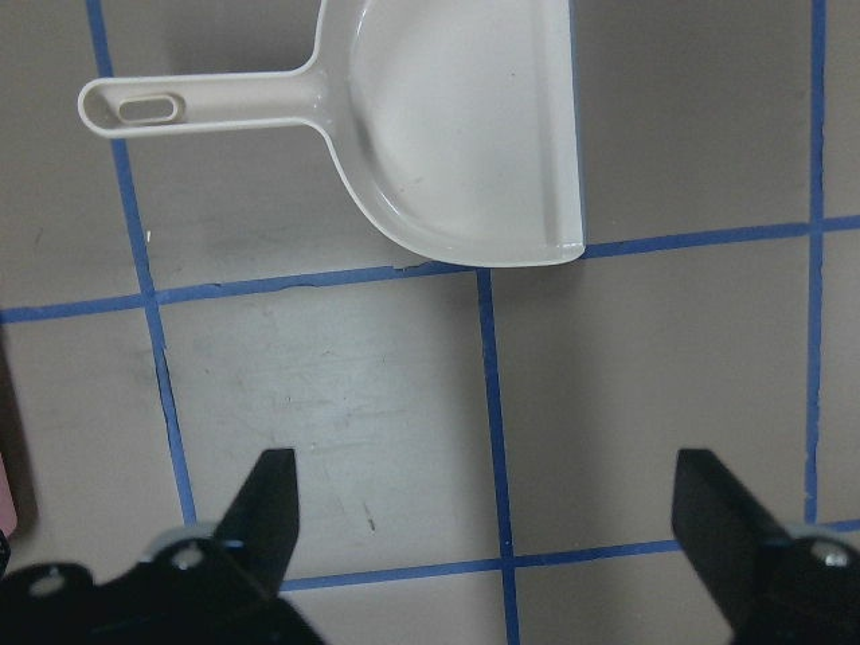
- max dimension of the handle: 14.1 cm
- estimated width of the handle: 3.1 cm
